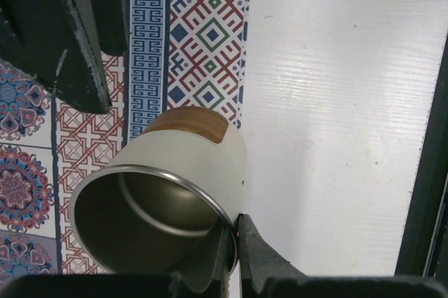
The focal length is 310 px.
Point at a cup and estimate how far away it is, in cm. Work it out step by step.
Pixel: (144, 210)
Edges: (93, 257), (240, 134)
Apparent span = sqrt((240 - 93)^2 + (257 - 134)^2) = 192 px
Physical span ≈ 10.3 cm
Distance = focal length * physical span / apparent span = 310 * 10.3 / 192 = 16.6 cm
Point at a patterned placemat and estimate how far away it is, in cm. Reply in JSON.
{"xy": [184, 60], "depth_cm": 31.9}
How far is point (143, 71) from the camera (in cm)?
32.7
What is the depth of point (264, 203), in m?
0.34
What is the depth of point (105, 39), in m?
0.15
